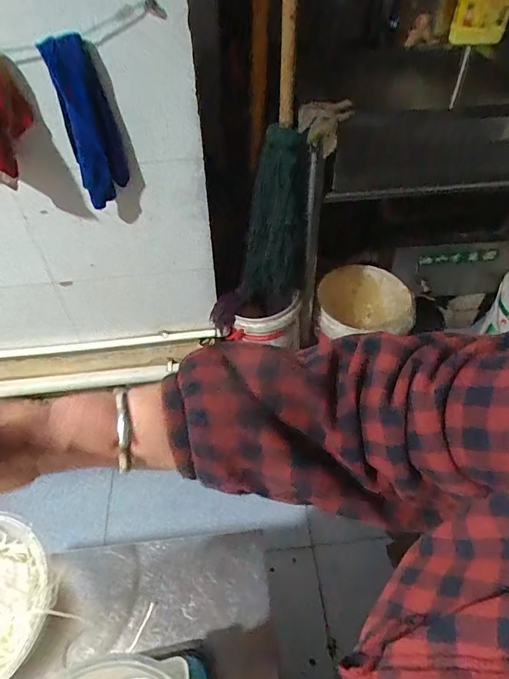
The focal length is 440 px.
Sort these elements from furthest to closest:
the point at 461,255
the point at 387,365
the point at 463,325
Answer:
1. the point at 463,325
2. the point at 461,255
3. the point at 387,365

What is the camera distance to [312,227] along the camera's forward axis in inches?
49.13

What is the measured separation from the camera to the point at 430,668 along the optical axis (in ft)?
0.68

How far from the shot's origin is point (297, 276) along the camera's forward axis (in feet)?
4.38

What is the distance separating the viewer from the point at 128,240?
105.6 cm

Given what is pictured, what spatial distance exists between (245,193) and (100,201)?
0.39 metres

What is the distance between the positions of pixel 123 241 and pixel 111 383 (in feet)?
1.66

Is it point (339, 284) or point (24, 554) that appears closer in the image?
point (24, 554)

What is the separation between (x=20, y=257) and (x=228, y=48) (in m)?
0.69

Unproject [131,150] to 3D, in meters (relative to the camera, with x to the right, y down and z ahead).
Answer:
(-0.254, -0.389, 0.907)

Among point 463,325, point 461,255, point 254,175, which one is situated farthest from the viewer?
point 463,325

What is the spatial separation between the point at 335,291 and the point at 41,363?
1.03m

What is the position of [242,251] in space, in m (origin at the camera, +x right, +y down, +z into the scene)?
(-0.035, -0.255, 1.274)

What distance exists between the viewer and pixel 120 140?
2.898 feet

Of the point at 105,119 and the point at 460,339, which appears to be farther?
the point at 105,119

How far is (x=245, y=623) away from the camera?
483 mm

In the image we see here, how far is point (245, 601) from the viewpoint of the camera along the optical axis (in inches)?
19.60

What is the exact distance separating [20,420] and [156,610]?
0.34 metres

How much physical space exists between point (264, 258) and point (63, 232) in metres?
0.53

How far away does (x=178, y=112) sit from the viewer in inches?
34.85

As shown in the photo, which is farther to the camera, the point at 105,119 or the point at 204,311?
the point at 204,311

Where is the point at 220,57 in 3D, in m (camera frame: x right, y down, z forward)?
(-0.079, -0.653, 1.019)

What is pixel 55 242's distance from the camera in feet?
3.40
